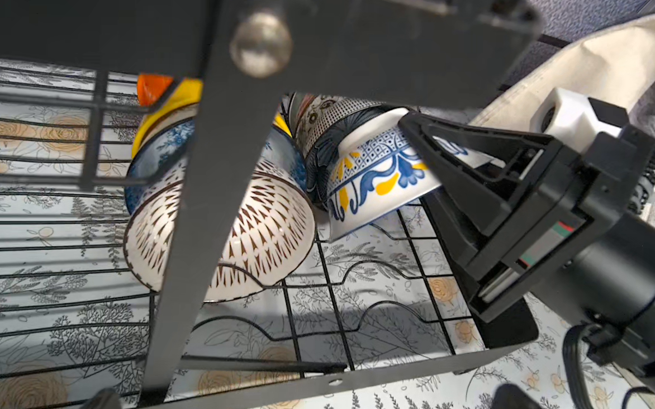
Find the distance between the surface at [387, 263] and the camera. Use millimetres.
346 millimetres
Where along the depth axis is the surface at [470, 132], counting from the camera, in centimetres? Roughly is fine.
21 centimetres
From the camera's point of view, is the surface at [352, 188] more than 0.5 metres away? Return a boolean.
false
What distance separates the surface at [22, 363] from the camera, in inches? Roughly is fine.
8 inches
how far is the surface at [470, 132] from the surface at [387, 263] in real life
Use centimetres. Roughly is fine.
16 centimetres
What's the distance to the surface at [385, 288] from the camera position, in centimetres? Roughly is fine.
33 centimetres
